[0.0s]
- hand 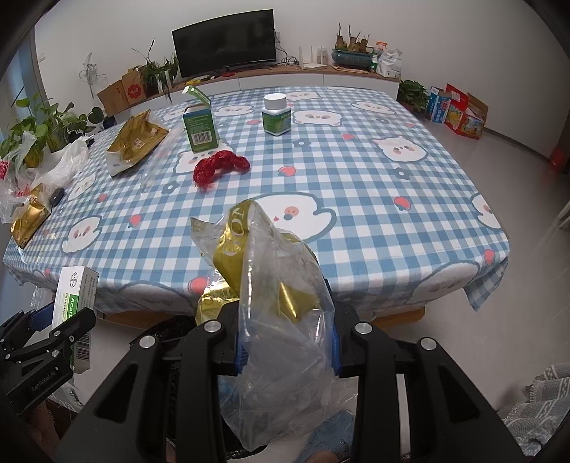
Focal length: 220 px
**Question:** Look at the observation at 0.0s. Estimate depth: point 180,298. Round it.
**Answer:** Close to 0.20 m.

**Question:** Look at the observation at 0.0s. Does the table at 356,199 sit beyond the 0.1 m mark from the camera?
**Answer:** Yes.

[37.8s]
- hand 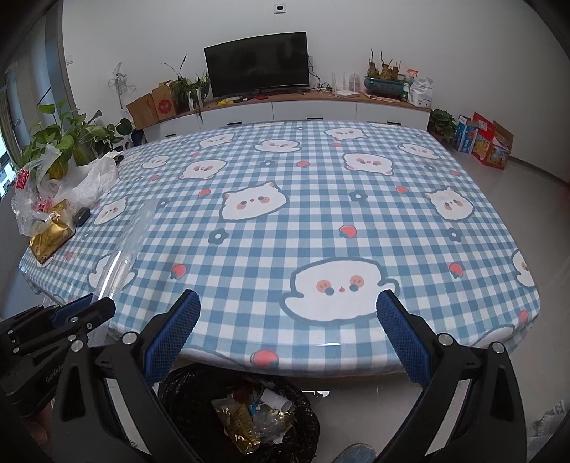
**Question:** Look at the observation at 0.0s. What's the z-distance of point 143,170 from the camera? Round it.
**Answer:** Maybe 0.33 m.

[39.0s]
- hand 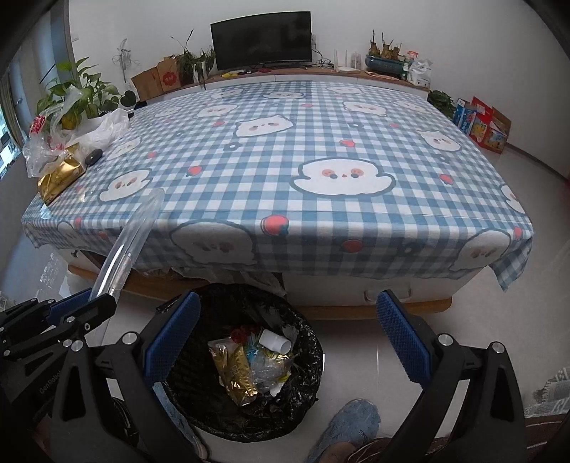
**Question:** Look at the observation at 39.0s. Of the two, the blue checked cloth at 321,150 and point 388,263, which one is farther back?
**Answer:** The blue checked cloth at 321,150, I'd say.

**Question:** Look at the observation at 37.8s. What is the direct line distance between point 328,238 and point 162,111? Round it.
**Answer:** About 1.73 m.

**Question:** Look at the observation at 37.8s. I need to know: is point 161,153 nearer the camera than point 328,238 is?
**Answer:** No.

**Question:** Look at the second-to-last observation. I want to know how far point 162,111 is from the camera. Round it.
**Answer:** I'd estimate 1.30 m.

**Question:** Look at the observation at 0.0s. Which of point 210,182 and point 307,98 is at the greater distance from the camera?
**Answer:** Farther: point 307,98

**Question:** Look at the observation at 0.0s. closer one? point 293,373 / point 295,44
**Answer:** Point 293,373 is in front.

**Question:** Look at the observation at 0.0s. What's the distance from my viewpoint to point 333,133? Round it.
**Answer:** About 0.36 m from the camera.

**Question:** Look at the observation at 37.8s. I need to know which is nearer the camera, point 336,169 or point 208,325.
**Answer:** It looks like point 208,325 is nearer.

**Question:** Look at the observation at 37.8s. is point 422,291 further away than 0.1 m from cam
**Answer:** Yes.

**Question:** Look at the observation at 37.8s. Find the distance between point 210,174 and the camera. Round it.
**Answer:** Somewhere near 0.41 m.

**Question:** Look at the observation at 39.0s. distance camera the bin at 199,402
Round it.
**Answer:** 0.29 m.

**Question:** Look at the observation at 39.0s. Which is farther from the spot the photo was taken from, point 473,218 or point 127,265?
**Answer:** I think point 473,218.

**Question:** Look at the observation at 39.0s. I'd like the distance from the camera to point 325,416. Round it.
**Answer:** Looks like 0.41 m.

